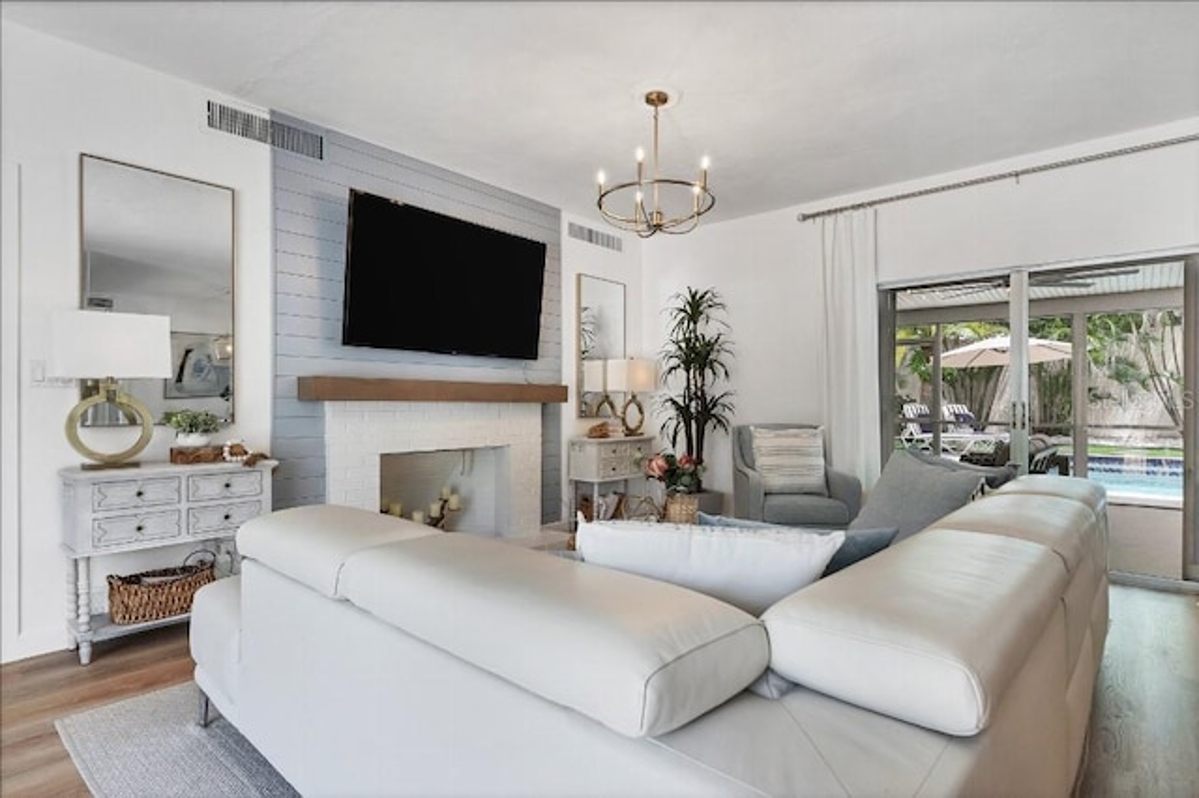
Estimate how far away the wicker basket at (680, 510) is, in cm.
291.4
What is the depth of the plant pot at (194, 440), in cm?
290.8
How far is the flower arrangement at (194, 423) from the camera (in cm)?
292.6
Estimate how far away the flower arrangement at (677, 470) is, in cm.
303.3
